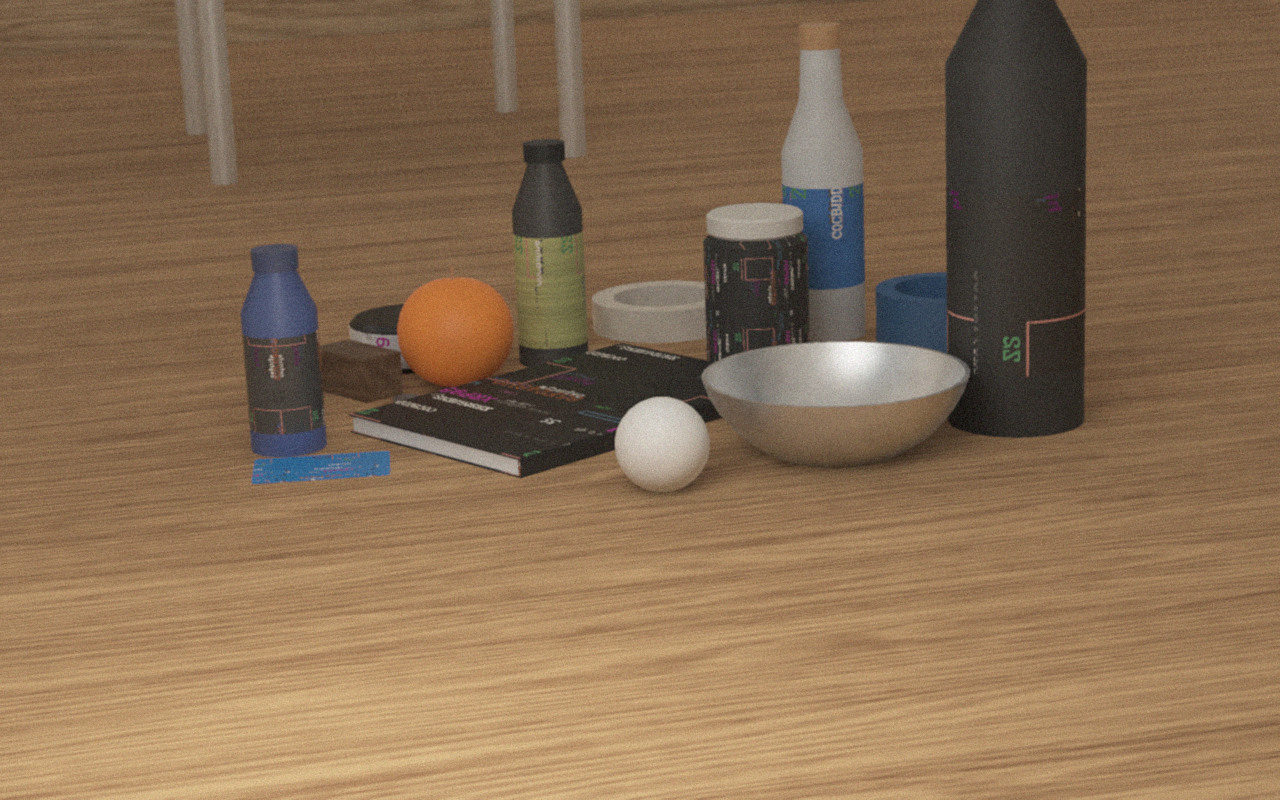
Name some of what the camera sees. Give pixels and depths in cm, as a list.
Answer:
- ball (662, 444): 146.0 cm
- jar (755, 278): 173.2 cm

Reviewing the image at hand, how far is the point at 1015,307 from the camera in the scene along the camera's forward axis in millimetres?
1554

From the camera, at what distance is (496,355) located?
68.31 inches

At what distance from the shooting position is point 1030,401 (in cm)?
157.0

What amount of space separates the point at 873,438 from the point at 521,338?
0.40 metres

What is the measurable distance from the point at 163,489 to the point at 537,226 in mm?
368

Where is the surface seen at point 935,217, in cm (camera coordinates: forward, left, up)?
(230.1, -27.3, 16.9)

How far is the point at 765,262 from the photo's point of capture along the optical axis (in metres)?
1.73

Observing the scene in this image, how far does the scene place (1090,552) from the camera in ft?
4.44

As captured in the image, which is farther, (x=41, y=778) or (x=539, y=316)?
(x=539, y=316)

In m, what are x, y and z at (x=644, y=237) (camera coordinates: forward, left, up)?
(2.262, -0.004, 0.148)

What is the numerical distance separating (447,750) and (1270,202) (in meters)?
1.41

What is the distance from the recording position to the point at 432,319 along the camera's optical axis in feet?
5.64

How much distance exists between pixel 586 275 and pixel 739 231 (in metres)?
0.40

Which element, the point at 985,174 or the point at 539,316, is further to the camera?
the point at 539,316

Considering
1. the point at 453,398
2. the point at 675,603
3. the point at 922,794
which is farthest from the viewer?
the point at 453,398

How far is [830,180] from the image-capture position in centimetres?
181.2

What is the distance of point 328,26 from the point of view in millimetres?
3973
